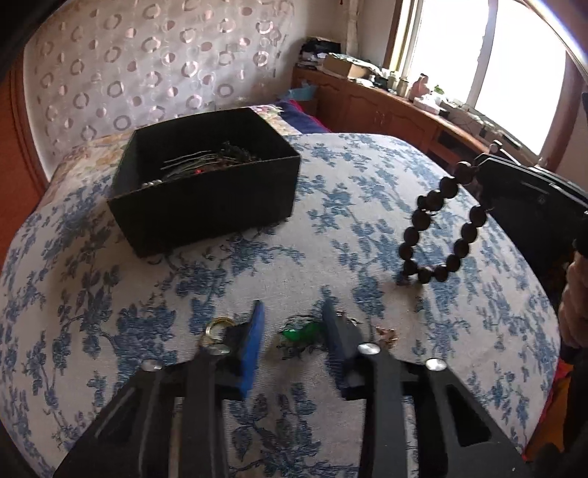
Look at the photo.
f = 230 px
(1) How far is the spot at pixel (307, 251) from where the picture was taken (centimeters)?
Solution: 16.3
(2) What's the camera's distance to the spot at pixel (139, 90) (centimeters)?
Solution: 112.7
(3) Looking from the camera, how much further away is the spot at pixel (297, 128) than the spot at pixel (263, 120) (centimeters)?
Solution: 85.4
(4) Estimate the distance between the camera and the spot at pixel (347, 165). Measure in centimeters.
Solution: 25.3
(5) distance from camera to the spot at pixel (352, 166) (centimeters)?
Solution: 25.4
(6) What's the depth to the spot at pixel (268, 107) (centimeters)?
Solution: 117.9
